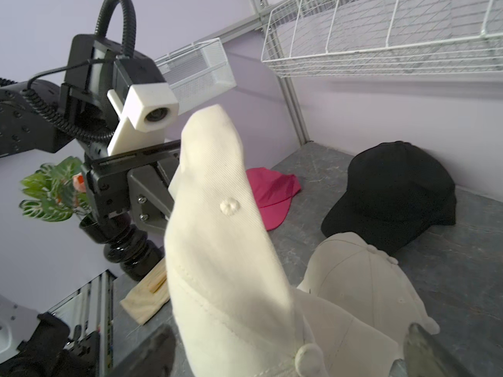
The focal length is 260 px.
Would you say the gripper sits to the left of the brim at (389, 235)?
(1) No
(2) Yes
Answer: (2)
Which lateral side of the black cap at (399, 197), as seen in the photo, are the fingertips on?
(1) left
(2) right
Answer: (1)
